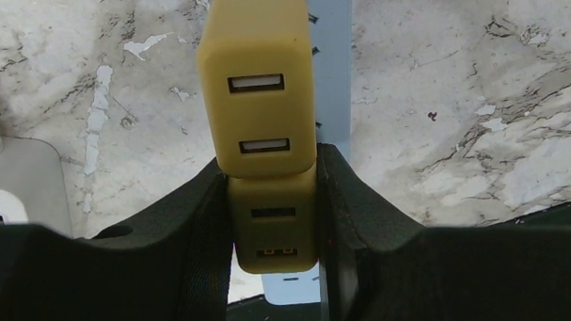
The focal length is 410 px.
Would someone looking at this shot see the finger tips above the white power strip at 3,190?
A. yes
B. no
A.
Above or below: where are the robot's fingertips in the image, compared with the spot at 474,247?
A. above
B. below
A.
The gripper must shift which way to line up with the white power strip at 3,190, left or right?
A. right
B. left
B.
